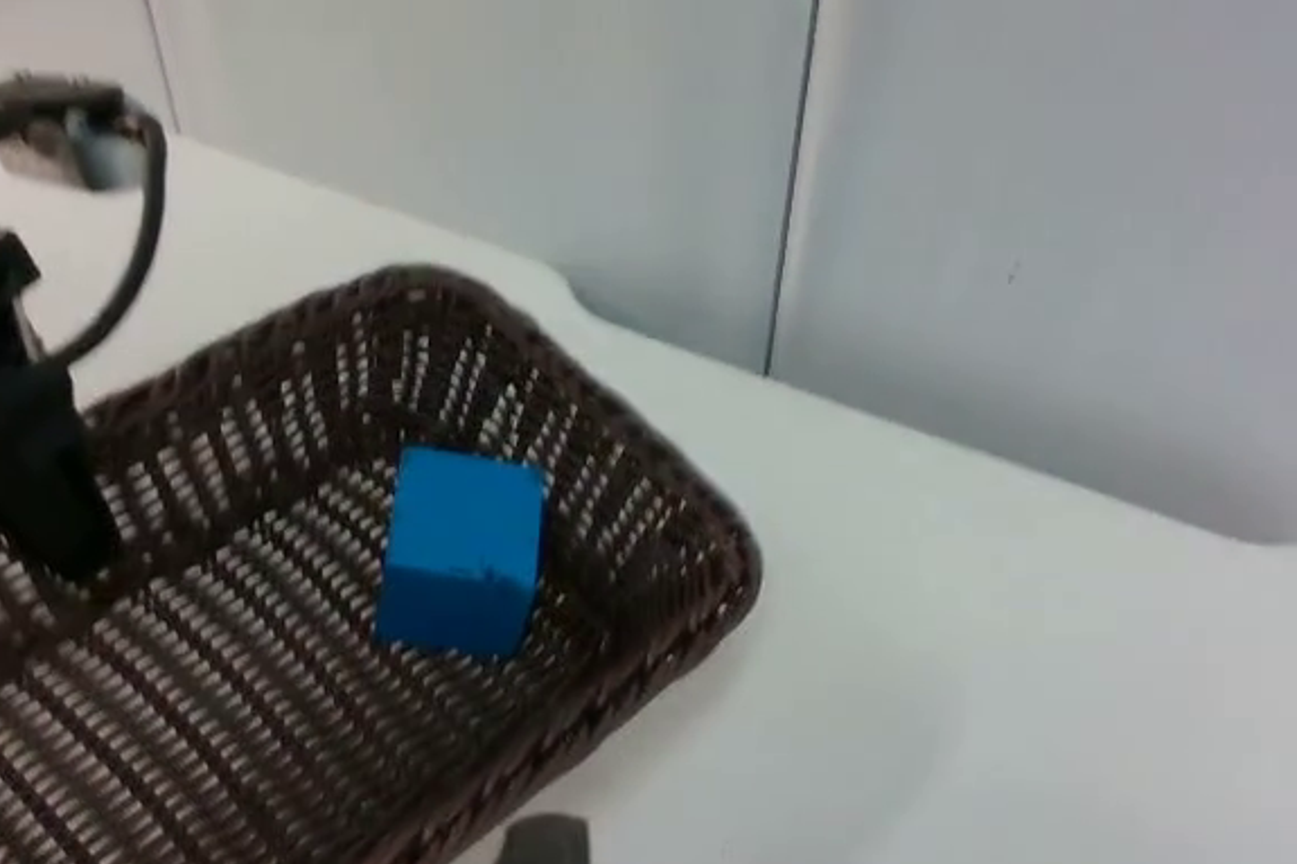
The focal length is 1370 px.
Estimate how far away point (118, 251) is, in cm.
77.4
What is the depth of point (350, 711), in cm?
54.5
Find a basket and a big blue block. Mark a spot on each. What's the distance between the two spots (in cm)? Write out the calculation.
Basket: pixel (152, 788), depth ~ 52.0 cm
Big blue block: pixel (463, 556), depth ~ 53.7 cm
Gap across the image ~ 14.5 cm
Depth gap = 53.7 - 52.0 = 1.7 cm
Distance = sqrt(gap across the image**2 + depth gap**2) = sqrt(14.5**2 + 1.7**2) = 14.6 cm
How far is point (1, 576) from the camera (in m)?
0.53
